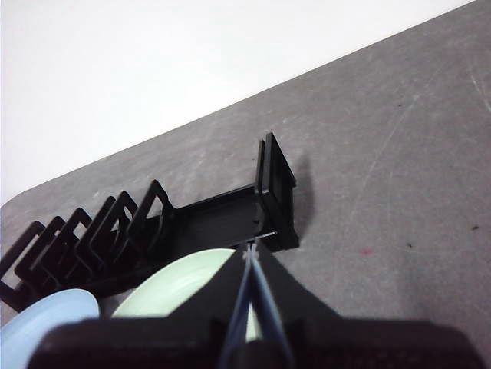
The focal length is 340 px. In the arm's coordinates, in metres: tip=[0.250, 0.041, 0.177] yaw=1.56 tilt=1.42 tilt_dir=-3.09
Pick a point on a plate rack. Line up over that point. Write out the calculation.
Plate rack: pixel (276, 196)
Spot straight below the gripper: below the image
Offset right in the image ≈ -0.013 m
Offset up in the image ≈ 0.190 m
Image right, in the arm's axes = (cos(yaw), sin(yaw)) = (cos(1.56), sin(1.56)) = (0.011, 1.000)
Image up, in the arm's axes = (-sin(yaw), cos(yaw)) = (-1.000, 0.011)
Move = offset right · image right + offset up · image up = -0.013 · (0.011, 1.000) + 0.190 · (-1.000, 0.011) = (-0.190, -0.011) m
Target = tip + move = (0.250, 0.041) + (-0.190, -0.011) = (0.060, 0.030) m
Distance to move = √((-0.190)² + (-0.011)²) = 0.190 m
Lined up to begin with (within 0.02 m)? 0.190 ≥ 0.02, so no
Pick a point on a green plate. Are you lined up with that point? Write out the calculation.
Green plate: pixel (188, 285)
Spot straight below the gripper: below the image
Offset right in the image ≈ -0.124 m
Offset up in the image ≈ 0.144 m
Image right, in the arm's axes = (cos(yaw), sin(yaw)) = (cos(1.56), sin(1.56)) = (0.011, 1.000)
Image up, in the arm's axes = (-sin(yaw), cos(yaw)) = (-1.000, 0.011)
Move = offset right · image right + offset up · image up = -0.124 · (0.011, 1.000) + 0.144 · (-1.000, 0.011) = (-0.145, -0.122) m
Target = tip + move = (0.250, 0.041) + (-0.145, -0.122) = (0.105, -0.081) m
Distance to move = √((-0.145)² + (-0.122)²) = 0.189 m
Lined up (within 0.02 m)? 0.189 ≥ 0.02, so no
